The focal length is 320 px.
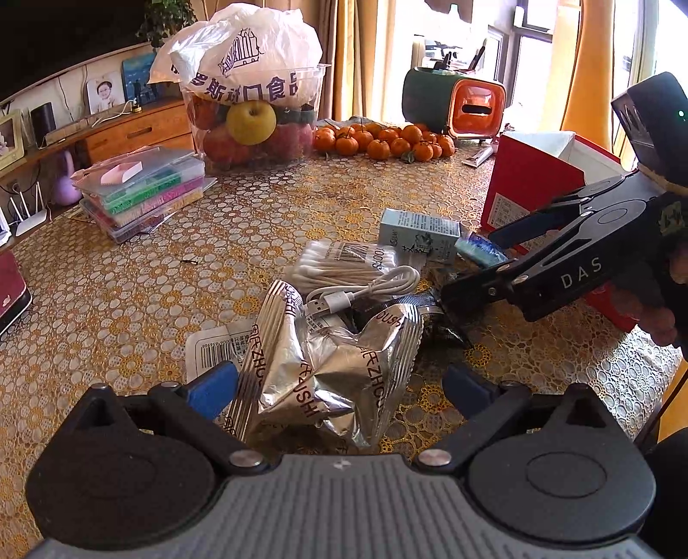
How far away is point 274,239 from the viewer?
29.7 cm

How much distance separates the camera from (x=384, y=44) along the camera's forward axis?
48.64 inches

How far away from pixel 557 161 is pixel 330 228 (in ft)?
0.75

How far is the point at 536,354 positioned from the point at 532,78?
2.90 metres

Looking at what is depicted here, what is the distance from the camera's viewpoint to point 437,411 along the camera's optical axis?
0.17m

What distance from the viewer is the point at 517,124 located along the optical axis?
2.06 metres

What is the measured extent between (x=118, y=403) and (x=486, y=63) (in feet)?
9.03

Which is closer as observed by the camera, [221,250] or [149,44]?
[221,250]

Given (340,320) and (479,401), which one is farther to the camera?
(340,320)

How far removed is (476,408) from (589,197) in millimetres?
174

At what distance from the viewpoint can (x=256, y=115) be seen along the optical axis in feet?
1.19

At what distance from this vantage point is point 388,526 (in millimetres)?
42

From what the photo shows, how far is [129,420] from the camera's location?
0.07 meters

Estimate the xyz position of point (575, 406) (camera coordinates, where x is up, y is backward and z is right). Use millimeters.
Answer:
(-35, -69, 67)

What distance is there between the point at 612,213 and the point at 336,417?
0.553ft

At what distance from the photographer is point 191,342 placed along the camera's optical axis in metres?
0.18

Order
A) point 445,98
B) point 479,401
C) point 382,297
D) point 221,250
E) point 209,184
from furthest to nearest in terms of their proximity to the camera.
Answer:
1. point 445,98
2. point 209,184
3. point 221,250
4. point 382,297
5. point 479,401

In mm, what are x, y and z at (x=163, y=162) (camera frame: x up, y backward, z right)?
(153, -335, -220)

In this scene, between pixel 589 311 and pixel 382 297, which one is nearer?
pixel 382 297

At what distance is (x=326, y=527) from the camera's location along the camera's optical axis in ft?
0.14

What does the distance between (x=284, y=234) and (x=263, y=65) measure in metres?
0.21

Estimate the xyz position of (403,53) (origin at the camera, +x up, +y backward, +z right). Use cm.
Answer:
(119.3, -131.1, 32.4)

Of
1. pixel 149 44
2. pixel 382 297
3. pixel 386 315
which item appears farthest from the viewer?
pixel 149 44
